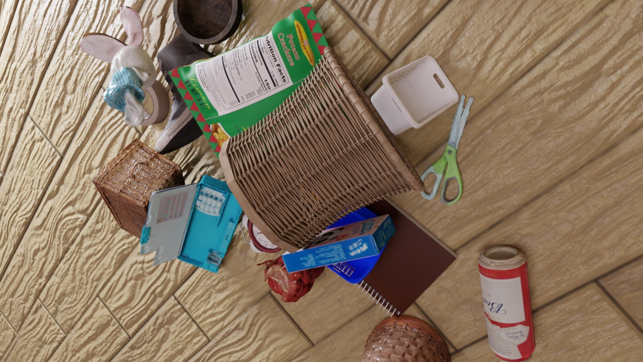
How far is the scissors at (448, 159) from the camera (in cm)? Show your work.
Edge pixels: (461, 95), (448, 204)
Actual size across the line of sight ≈ 16.5 cm
Size in pixels = sqrt((461 - 448)^2 + (204 - 95)^2) = 110 px
Focal length ≈ 460 px
Distance = focal length * actual size / size in pixels = 460 * 16.5 / 110 = 69.0 cm
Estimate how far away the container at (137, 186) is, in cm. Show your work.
Edge pixels: (172, 161), (118, 225)
Actual size across the line of sight ≈ 16.3 cm
Size in pixels = sqrt((172 - 118)^2 + (225 - 161)^2) = 84 px
Distance = focal length * actual size / size in pixels = 460 * 16.3 / 84 = 89.3 cm
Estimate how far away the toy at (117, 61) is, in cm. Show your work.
Edge pixels: (95, 33), (139, 125)
Actual size across the line of sight ≈ 17.6 cm
Size in pixels = sqrt((139 - 95)^2 + (125 - 33)^2) = 102 px
Distance = focal length * actual size / size in pixels = 460 * 17.6 / 102 = 79.4 cm
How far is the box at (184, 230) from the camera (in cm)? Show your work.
Edge pixels: (145, 222), (238, 222)
Actual size across the line of sight ≈ 18.0 cm
Size in pixels = 238 - 145 = 93 px
Distance = focal length * actual size / size in pixels = 460 * 18.0 / 93 = 89.0 cm
